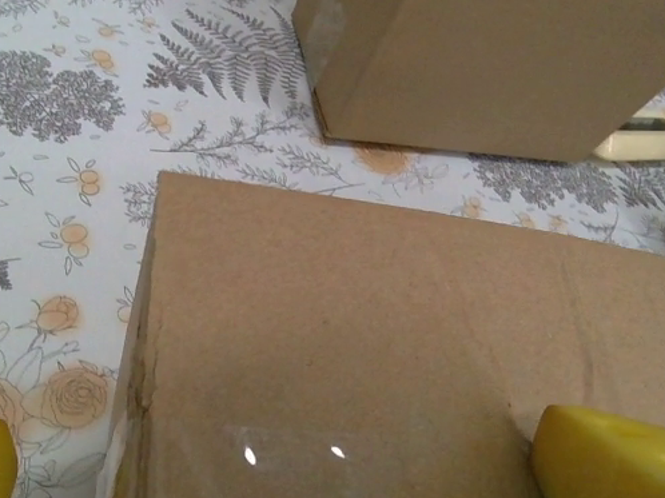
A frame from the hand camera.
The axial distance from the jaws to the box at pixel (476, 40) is 9.7 inches.
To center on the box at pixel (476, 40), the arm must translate right.
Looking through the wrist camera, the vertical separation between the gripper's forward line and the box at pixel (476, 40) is 2.0 inches up.
